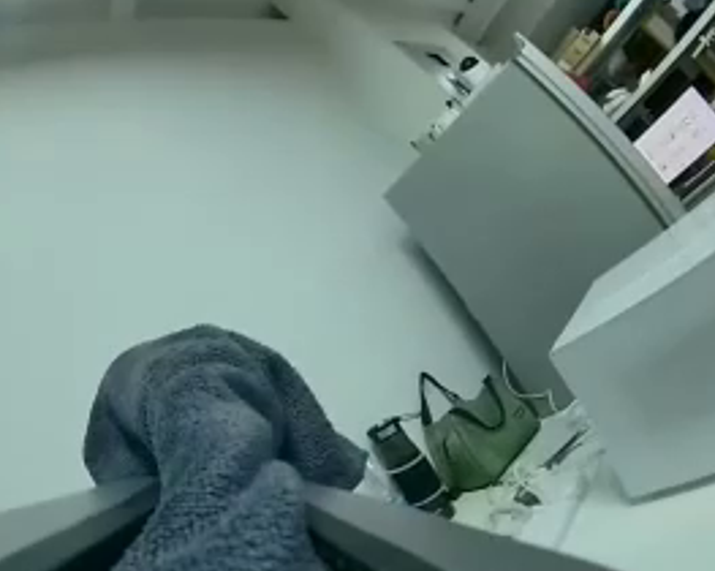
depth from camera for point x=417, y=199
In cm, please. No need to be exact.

approx. 115 cm

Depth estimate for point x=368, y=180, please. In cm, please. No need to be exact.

approx. 144 cm

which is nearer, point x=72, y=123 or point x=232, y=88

point x=72, y=123

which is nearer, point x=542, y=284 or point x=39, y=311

point x=39, y=311

